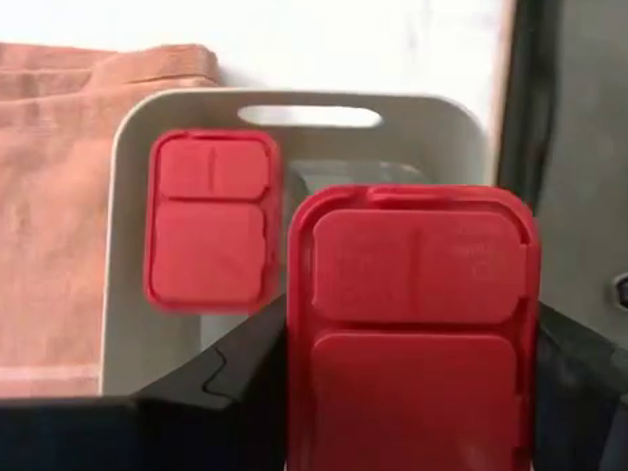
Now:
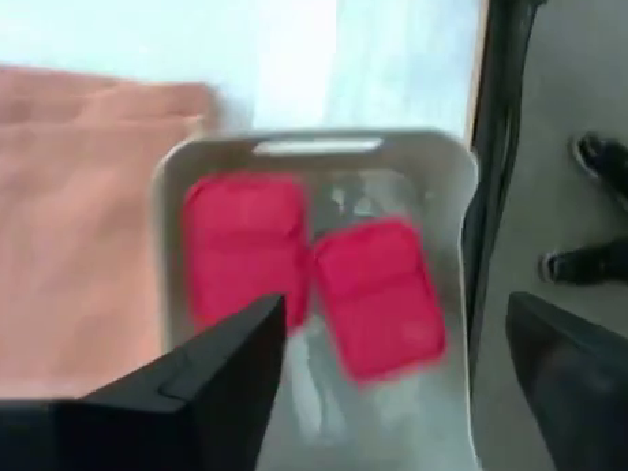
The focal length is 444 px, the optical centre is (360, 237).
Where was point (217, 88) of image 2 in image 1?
[217, 56]
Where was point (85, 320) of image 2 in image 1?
[72, 291]
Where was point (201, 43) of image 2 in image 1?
[200, 10]
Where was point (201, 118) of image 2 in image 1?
[194, 80]
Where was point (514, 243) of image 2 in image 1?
[575, 266]
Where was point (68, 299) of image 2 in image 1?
[57, 269]
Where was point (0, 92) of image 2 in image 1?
[11, 67]
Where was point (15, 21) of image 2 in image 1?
[28, 0]
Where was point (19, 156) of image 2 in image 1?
[19, 124]
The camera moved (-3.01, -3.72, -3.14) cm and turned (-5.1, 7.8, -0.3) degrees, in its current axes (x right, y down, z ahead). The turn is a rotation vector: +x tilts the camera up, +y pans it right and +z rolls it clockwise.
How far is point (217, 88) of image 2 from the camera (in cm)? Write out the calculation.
Match in image 1: (217, 56)
Lens distortion: small
Corrected for the turn = (217, 56) rotated by (5.1, -7.8, 0.3) degrees = (140, -5)
Shift in y = -5 − 88 = -93 px
Pixels from centre = -5 − 237 = -242 px
Depth = (focal length × move down − pixels from centre × move ahead) ÷ shift = (444 × (-3.72) − (-242) × (-3.14)) ÷ (-93) = (-1651.68 − 759.88) ÷ (-93) = -2411.56 ÷ (-93) = 25.9 cm
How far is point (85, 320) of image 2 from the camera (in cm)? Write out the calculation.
Match in image 1: (72, 291)
Lens distortion: small
Corrected for the turn = (72, 291) rotated by (5.1, -7.8, 0.3) degrees = (-20, 253)
Shift in x = -20 − 85 = -105 px
Pixels from centre = -20 − 360 = -380 px
Depth = (focal length × move right − pixels from centre × move ahead) ÷ shift = (444 × (-3.01) − (-380) × (-3.14)) ÷ (-105) = (-1336.44 − 1193.2) ÷ (-105) = -2529.64 ÷ (-105) = 24.1 cm
